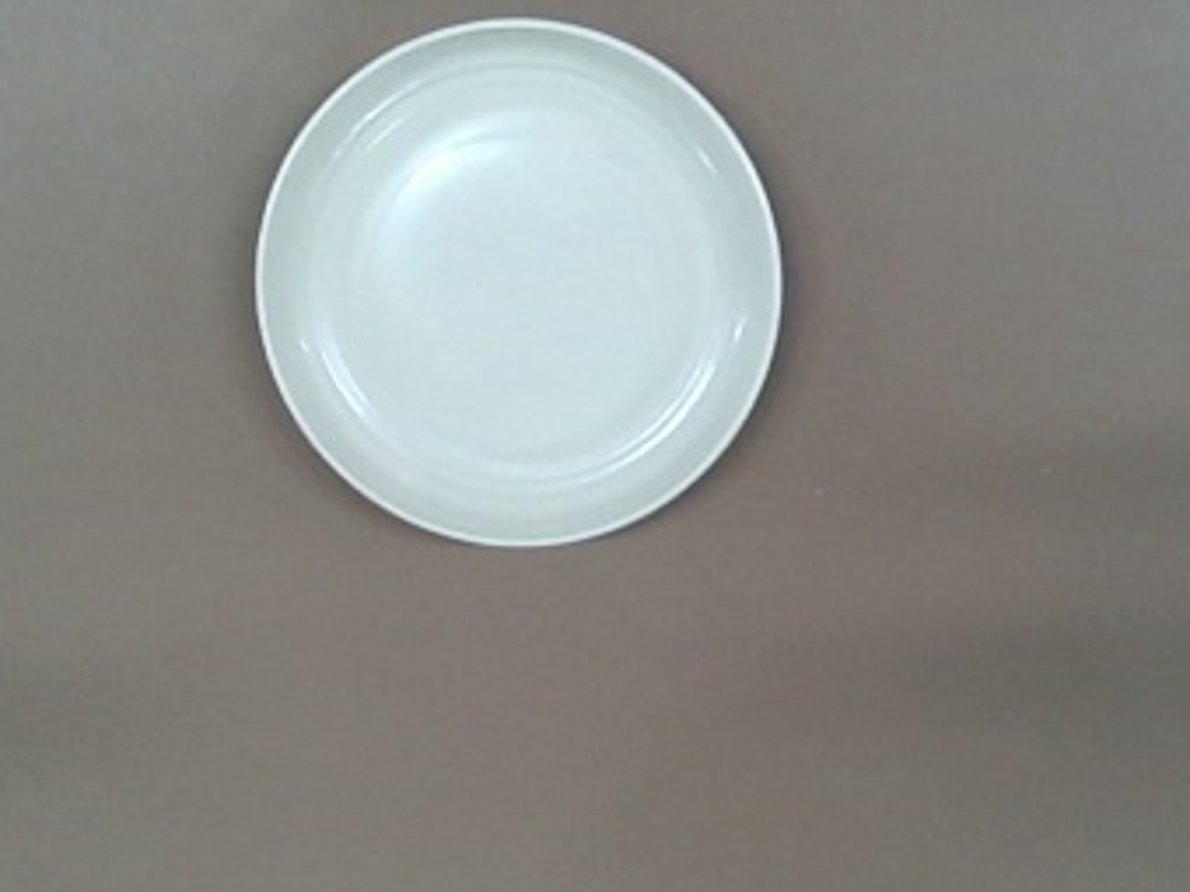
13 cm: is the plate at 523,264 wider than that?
Yes.
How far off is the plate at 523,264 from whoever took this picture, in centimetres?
52.8
